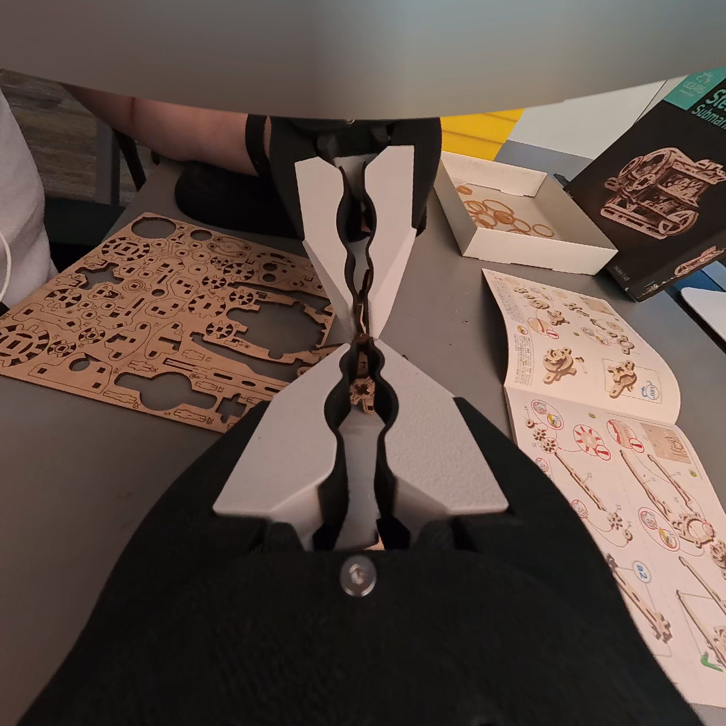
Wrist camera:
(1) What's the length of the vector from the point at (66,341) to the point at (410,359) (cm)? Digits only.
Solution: 21.2
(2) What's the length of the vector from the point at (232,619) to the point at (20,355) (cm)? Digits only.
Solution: 20.9
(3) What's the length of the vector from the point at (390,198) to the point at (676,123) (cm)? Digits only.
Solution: 39.7
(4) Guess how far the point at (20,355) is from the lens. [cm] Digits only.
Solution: 16.5
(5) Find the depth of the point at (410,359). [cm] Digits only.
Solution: 22.3
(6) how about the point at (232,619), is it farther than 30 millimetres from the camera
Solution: yes
